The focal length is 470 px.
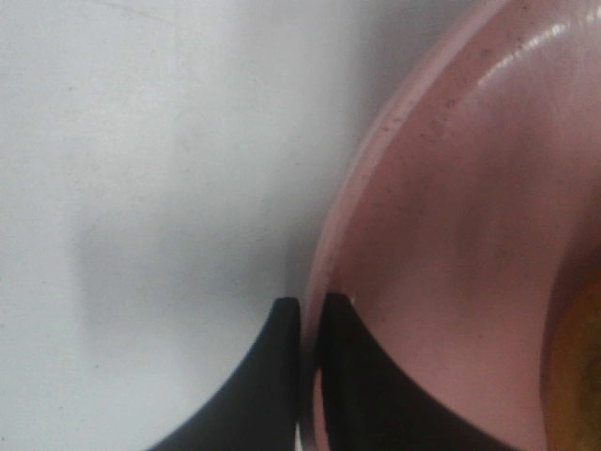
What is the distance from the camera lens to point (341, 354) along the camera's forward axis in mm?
87

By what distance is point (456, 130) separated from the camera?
0.387ft

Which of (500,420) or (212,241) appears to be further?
(500,420)

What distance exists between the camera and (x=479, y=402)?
0.14 meters

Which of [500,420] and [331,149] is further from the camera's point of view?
[500,420]

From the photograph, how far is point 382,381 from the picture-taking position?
7.7 centimetres

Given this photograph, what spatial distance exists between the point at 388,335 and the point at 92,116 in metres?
0.10

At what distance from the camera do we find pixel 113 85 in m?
0.11

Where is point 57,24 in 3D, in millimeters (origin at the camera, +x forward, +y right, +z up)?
(106, -54, 41)

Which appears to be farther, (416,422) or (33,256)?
(33,256)

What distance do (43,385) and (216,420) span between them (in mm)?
86

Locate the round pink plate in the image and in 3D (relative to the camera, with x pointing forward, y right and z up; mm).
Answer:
[451,226], at (126, 40, -5)

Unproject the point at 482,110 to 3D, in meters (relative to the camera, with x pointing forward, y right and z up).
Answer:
(0.117, 0.045, 0.024)

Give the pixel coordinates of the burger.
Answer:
(581,377)

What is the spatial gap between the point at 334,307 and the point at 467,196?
47 mm

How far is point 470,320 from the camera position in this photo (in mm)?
134

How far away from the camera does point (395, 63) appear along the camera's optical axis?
0.12 m

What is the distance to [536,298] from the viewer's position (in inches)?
5.31
